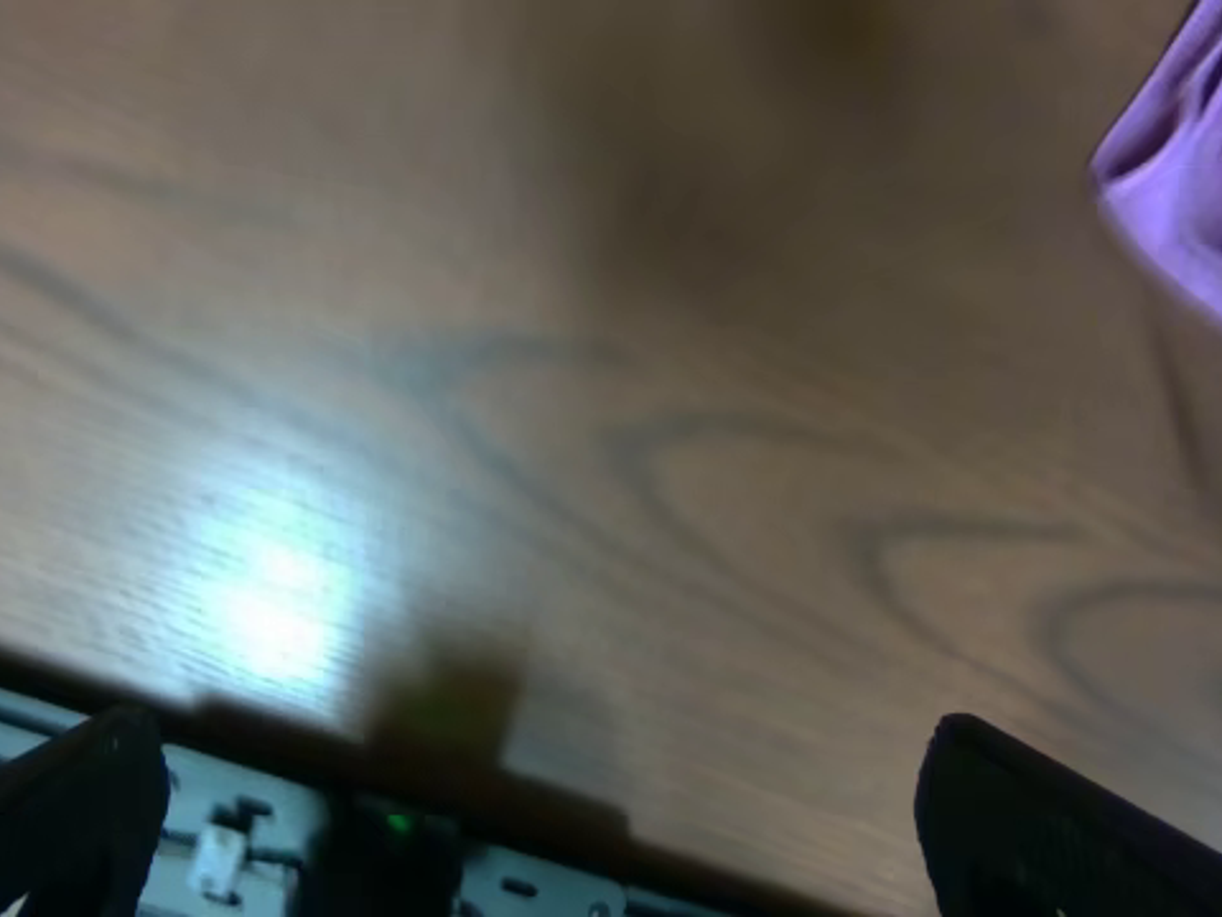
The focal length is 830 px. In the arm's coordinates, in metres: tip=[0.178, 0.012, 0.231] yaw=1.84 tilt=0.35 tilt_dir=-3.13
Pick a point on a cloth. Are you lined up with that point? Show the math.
Cloth: pixel (1220, 154)
Going straight down, the gripper lands at: (474, 472)
Error right in the picture ≈ 0.293 m
Error up in the picture ≈ 0.128 m
Picture right, in the arm's axes = (cos(yaw), sin(yaw)) = (cos(1.84), sin(1.84)) = (-0.266, 0.964)
Picture up, in the arm's axes = (-sin(yaw), cos(yaw)) = (-0.964, -0.266)
Move = error right * picture right + error up * picture up = 0.293 * (-0.266, 0.964) + 0.128 * (-0.964, -0.266) = (-0.201, 0.248) m
Goal = tip + move = (0.178, 0.012) + (-0.201, 0.248) = (-0.023, 0.260) m
Length of the move = sqrt((-0.201)^2 + 0.248^2) = 0.319 m
Lined up (within 0.02 m)? 0.319 >= 0.02, so no
